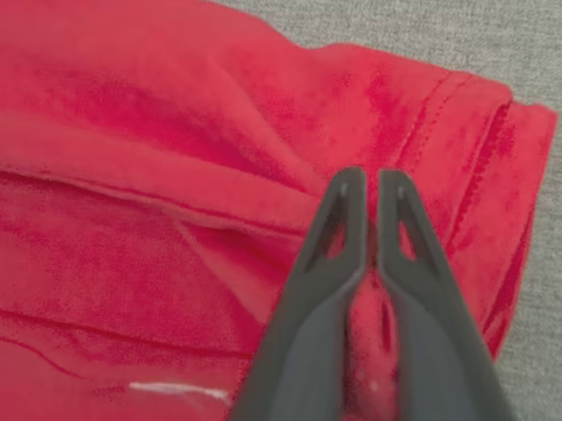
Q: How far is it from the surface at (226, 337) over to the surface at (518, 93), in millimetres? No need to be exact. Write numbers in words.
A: One hundred six millimetres
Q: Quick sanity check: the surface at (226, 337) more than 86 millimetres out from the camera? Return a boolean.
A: True
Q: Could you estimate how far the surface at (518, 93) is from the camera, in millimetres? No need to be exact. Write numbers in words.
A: One hundred fifty-one millimetres
